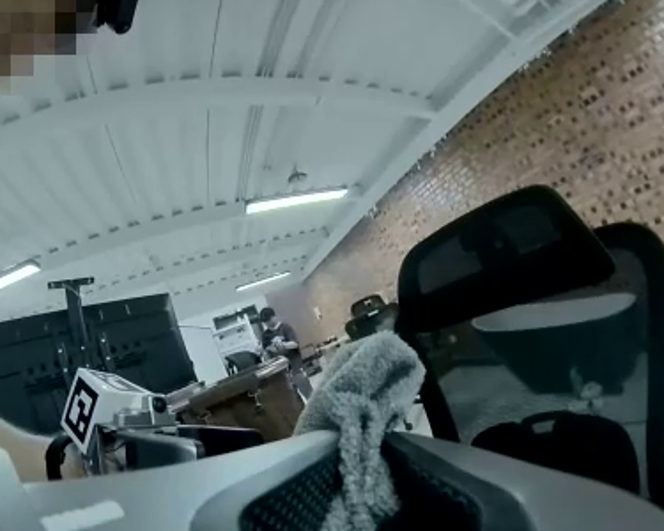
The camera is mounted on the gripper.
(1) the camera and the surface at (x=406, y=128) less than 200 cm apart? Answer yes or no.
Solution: no
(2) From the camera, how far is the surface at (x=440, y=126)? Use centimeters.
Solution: About 247.1 cm from the camera.
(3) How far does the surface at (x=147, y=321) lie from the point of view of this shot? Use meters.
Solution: Approximately 1.411 m.
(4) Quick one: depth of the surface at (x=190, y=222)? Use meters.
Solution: The surface at (x=190, y=222) sits about 3.011 m away.
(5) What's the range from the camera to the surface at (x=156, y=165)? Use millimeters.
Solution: 2166 mm from the camera.
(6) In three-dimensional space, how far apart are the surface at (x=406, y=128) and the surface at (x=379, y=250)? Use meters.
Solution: About 1.665 m.
